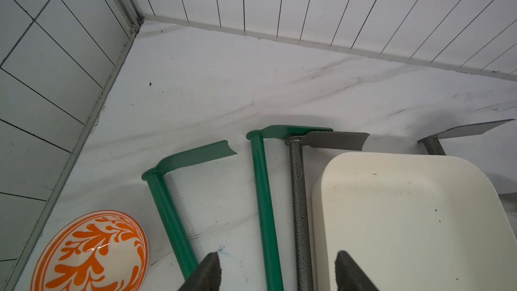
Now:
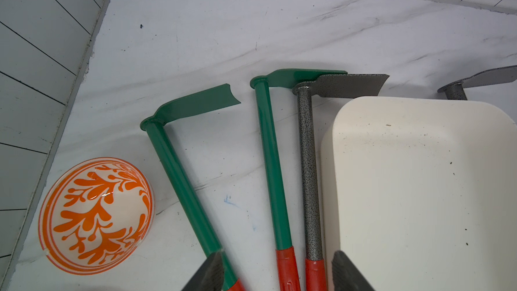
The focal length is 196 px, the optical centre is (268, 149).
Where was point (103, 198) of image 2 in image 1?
[98, 249]
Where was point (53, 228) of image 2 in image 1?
[45, 284]
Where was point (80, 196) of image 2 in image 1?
[76, 248]
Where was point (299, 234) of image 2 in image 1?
[292, 286]
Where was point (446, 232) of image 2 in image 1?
[438, 282]
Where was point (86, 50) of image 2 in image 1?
[97, 102]
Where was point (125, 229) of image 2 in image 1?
[116, 283]
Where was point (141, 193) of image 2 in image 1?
[136, 243]
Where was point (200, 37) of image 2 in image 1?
[203, 92]
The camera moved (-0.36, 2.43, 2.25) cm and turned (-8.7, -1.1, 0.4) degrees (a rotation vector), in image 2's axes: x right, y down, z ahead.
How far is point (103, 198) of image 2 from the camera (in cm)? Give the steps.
Match in image 1: (98, 249)
Lens distortion: small, but non-square pixels can throw off triangulation
Estimated depth ≈ 24.8 cm
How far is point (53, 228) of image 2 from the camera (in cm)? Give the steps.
Match in image 1: (45, 284)
Lens distortion: small, but non-square pixels can throw off triangulation
Estimated depth ≈ 20.8 cm
